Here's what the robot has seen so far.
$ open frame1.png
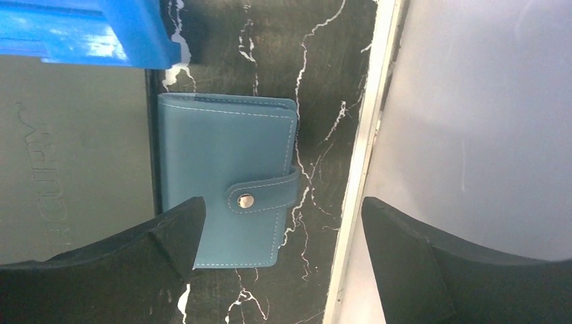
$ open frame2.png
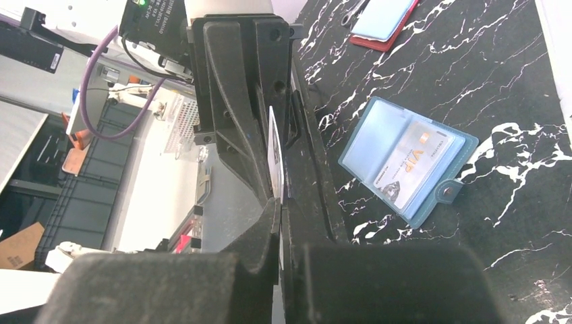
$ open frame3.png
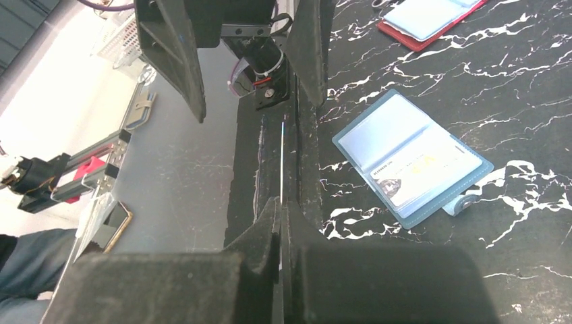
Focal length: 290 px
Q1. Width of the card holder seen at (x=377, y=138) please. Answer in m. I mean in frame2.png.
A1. 0.102

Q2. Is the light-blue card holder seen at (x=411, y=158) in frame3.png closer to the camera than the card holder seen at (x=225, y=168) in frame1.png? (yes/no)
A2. no

